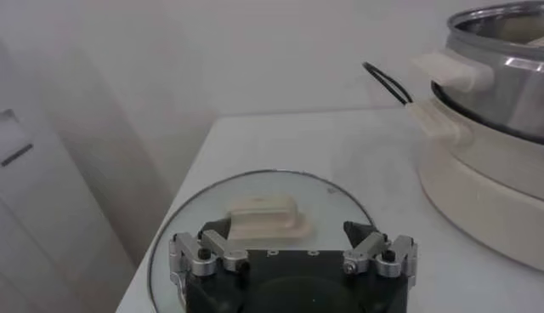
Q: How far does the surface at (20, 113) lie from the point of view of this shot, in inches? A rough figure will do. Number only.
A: 18
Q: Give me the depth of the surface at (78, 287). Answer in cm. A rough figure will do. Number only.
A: 56
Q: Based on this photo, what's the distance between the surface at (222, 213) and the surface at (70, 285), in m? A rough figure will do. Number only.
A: 0.40
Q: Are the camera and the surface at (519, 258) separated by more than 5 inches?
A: Yes.
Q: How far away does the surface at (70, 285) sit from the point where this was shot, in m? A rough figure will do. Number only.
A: 0.55
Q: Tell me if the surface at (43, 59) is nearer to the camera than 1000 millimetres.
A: Yes.
